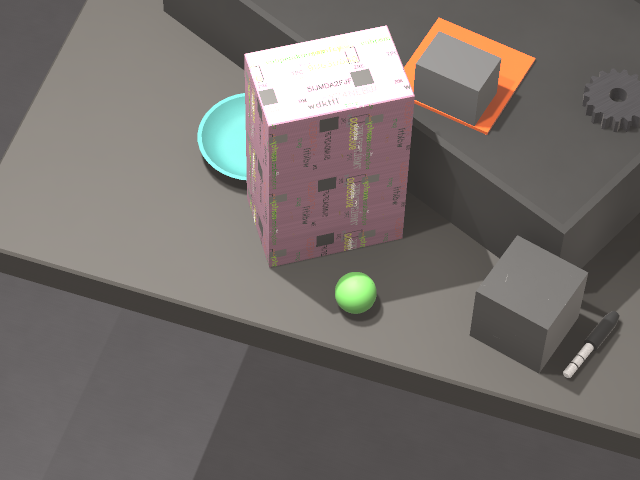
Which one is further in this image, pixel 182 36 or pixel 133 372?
pixel 133 372

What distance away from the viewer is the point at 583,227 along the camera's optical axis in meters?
1.383

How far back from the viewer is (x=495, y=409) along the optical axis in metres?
1.390

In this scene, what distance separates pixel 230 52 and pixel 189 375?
96.8cm

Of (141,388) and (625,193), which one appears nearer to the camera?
(625,193)

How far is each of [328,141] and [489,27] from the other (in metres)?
0.276

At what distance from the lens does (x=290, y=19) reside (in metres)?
1.559

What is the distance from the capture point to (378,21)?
155.9 centimetres

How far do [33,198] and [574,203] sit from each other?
38.5 centimetres

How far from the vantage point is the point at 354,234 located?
142.6 centimetres

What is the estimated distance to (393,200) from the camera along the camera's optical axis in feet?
4.611

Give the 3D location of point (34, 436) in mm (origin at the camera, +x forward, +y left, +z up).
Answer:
(2395, 332, -229)

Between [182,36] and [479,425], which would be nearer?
[182,36]

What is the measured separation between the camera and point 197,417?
2.414 m

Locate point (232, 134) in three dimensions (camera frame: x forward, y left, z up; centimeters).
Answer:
(149.3, 6.3, 7.7)

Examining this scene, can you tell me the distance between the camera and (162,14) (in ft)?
5.129

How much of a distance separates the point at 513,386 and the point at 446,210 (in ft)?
0.473

